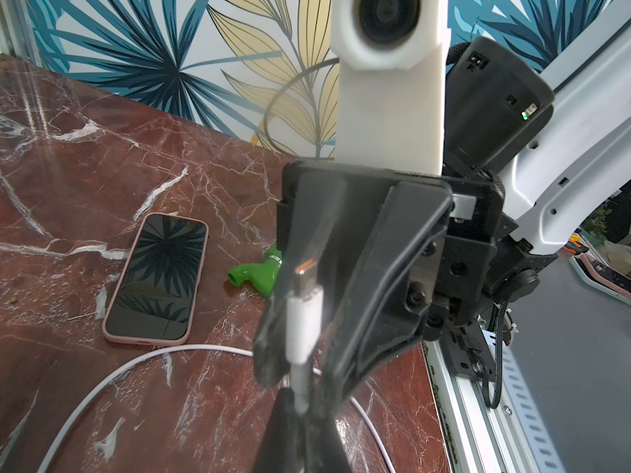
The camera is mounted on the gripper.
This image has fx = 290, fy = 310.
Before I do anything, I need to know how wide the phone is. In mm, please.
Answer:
75 mm
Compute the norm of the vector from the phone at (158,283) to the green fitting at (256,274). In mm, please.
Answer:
102 mm
